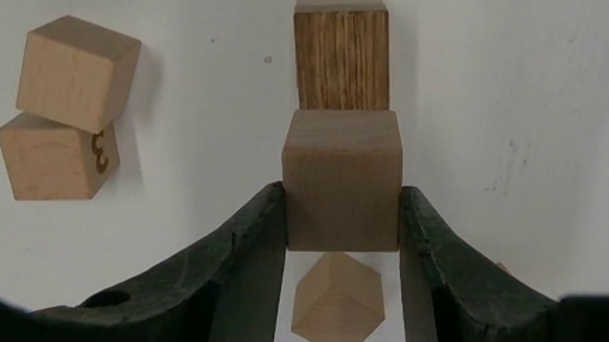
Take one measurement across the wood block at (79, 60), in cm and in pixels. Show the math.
Real span ~ 3.9 cm
Endpoints: (60, 122), (91, 24)
Apparent span = sqrt((91 - 60)**2 + (122 - 24)**2) = 103 px
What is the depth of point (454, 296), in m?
0.075
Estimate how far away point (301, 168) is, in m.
0.136
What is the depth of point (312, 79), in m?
0.180
